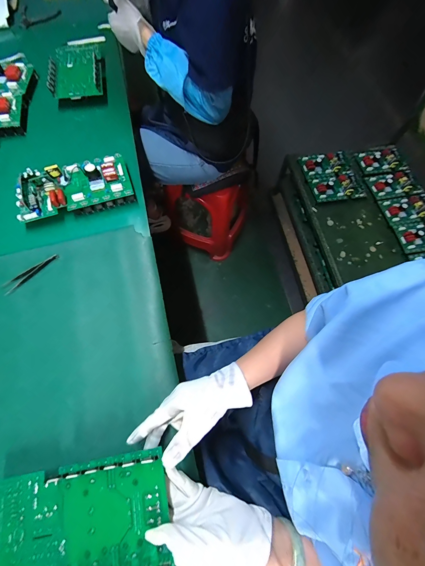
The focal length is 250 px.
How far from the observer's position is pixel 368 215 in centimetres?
100.5

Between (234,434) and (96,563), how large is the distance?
0.25 metres

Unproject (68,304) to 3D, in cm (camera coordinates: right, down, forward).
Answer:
(-26.6, 4.0, 45.4)

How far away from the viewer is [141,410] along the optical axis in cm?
38.6

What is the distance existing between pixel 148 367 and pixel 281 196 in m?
1.15

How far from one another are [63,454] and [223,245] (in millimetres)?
979

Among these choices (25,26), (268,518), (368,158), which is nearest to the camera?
(268,518)

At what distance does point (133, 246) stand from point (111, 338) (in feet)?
0.61

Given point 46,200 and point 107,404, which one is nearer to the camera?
point 107,404

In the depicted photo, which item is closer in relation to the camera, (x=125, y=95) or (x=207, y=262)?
(x=125, y=95)

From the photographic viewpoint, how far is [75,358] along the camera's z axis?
1.344ft

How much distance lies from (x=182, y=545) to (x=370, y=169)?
52.81 inches

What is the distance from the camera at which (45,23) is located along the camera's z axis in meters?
0.78

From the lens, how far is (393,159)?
42.86 inches

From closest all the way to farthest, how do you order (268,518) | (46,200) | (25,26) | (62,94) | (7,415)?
(268,518)
(7,415)
(46,200)
(62,94)
(25,26)

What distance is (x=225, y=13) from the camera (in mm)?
482

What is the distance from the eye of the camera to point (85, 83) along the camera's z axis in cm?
63.4

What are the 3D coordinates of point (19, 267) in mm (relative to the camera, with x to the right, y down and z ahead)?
(-367, -29, 470)

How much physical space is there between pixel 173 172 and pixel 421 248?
94.9 centimetres

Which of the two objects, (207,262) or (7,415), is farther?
(207,262)

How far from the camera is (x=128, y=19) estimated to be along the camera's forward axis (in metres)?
0.53

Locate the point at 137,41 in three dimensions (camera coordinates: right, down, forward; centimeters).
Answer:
(-17.0, -54.9, 56.0)

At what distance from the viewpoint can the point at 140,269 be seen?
482mm
